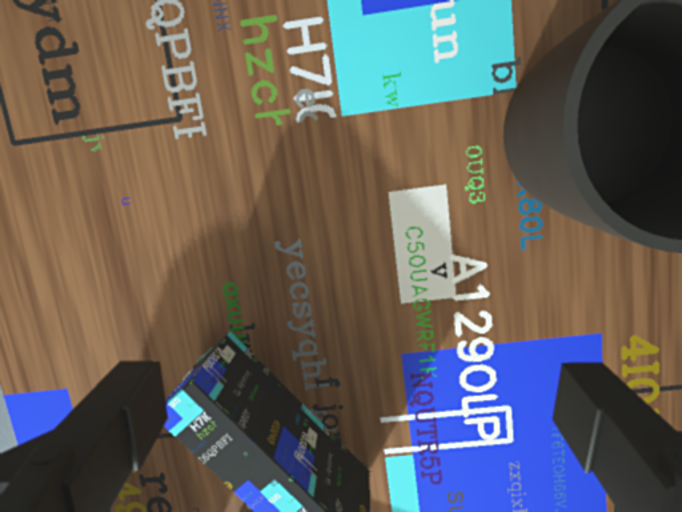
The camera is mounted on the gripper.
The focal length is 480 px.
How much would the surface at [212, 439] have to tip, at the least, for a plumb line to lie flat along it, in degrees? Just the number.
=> 90
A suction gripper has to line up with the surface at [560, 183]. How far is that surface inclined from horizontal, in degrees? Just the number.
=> 89
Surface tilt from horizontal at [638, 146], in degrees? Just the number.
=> 0
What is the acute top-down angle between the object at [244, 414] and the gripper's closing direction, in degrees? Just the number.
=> 47
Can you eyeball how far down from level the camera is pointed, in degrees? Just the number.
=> 78
